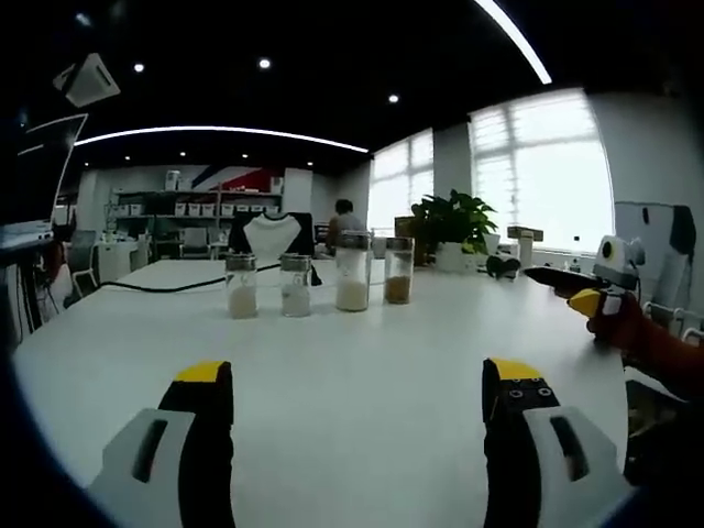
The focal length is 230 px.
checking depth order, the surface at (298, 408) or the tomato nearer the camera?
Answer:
tomato not visible
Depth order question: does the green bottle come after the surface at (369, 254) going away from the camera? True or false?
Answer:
not in the image
Give me the depth of the surface at (528, 135). A rough figure will do.
Answer:
about 68 inches
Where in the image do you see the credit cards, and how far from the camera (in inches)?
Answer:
credit cards not found
